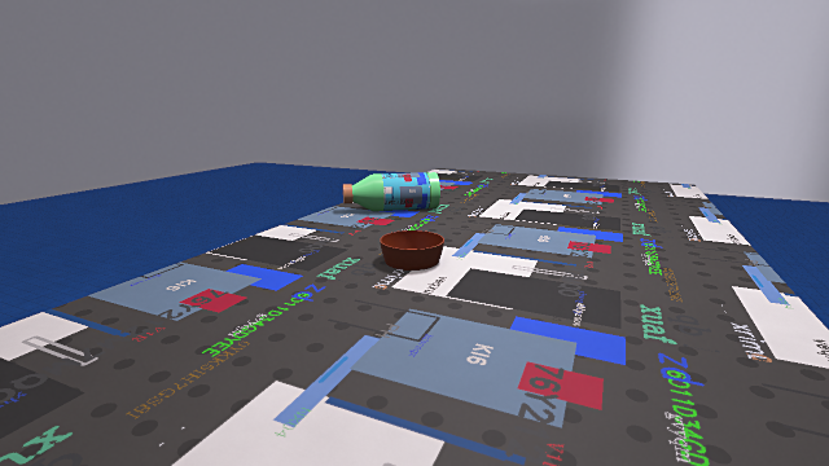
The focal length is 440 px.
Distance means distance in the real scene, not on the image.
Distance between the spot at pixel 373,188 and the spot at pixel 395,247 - 9.2 inches
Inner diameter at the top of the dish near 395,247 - 2.6 inches
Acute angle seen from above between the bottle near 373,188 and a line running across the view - 12 degrees
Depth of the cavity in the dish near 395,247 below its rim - 0.8 inches
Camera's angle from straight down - 73 degrees
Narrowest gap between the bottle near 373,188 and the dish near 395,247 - 6.7 inches
